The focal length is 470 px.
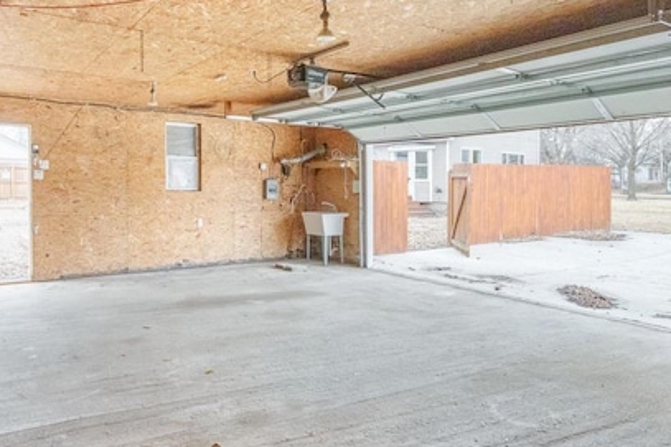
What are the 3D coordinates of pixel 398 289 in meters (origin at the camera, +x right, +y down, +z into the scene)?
(0.77, 0.83, 6.35)

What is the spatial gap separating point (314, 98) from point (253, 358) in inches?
100

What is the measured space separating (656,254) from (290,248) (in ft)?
22.0

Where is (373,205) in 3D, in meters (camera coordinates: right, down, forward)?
(0.63, -0.34, 8.63)

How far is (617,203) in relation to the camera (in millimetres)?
22608

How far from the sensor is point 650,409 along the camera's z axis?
313cm

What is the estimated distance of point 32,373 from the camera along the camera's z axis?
3.17 meters

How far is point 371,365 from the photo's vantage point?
3.63 metres

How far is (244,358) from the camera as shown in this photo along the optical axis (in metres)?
3.62

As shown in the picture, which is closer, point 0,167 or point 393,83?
point 393,83

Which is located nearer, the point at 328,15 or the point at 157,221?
the point at 328,15

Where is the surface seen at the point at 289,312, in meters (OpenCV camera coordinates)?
(-0.51, 0.92, 5.00)

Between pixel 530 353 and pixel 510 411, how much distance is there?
1.14 meters

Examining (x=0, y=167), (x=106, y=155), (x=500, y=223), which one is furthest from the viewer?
(x=0, y=167)

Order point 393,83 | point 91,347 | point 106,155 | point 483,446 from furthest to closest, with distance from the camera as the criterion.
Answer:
point 106,155, point 393,83, point 91,347, point 483,446

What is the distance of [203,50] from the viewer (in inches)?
158

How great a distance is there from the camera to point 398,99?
5.57 m

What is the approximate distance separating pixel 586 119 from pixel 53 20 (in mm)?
5151

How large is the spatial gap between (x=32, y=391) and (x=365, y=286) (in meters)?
4.29

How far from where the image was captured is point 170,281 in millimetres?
6394

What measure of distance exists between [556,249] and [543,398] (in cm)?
787

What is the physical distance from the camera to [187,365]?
3.43 meters

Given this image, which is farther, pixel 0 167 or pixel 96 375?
pixel 0 167
